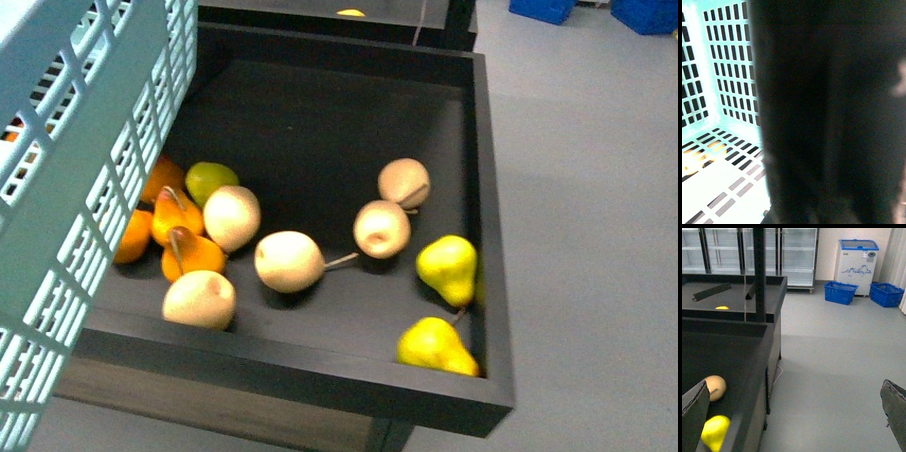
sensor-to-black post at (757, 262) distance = 92.0 cm
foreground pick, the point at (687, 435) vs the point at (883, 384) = the point at (687, 435)
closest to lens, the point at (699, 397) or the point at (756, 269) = the point at (699, 397)
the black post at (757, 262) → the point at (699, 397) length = 92.1 cm
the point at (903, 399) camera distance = 8.9 cm
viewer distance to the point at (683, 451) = 7.5 cm
